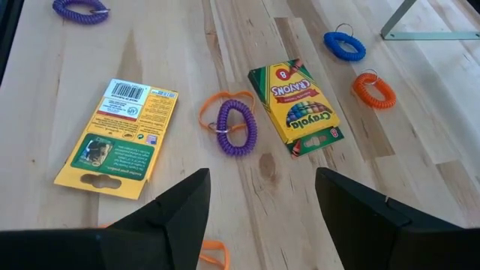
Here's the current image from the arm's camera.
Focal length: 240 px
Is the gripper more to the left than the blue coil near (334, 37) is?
yep
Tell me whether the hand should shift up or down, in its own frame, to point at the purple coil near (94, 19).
up
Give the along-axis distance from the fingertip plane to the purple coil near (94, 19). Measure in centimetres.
22.2
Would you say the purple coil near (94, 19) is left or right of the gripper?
left
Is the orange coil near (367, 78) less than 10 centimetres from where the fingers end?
nope
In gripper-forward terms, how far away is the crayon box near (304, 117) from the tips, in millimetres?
160
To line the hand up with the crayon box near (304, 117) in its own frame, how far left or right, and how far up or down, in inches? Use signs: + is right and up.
(2.1, -0.9)
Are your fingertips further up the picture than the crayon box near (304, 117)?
nope
